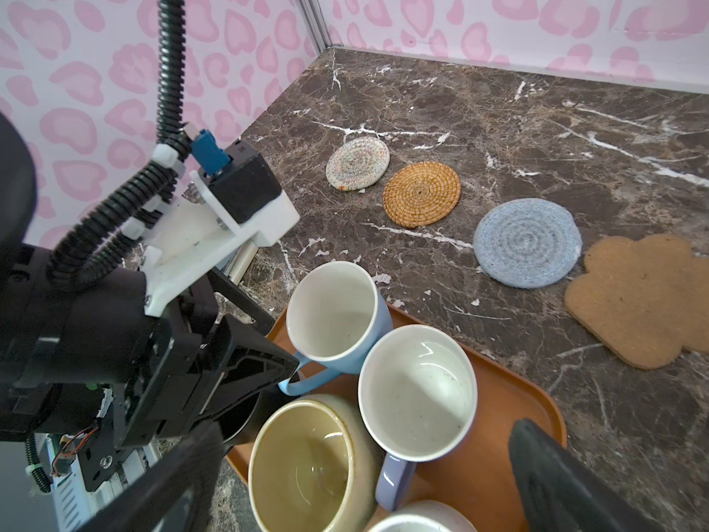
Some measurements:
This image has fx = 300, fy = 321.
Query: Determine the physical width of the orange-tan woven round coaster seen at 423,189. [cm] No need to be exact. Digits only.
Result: 10
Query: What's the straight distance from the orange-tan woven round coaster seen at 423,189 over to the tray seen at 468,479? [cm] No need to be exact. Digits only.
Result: 31
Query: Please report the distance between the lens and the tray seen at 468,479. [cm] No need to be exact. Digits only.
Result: 25
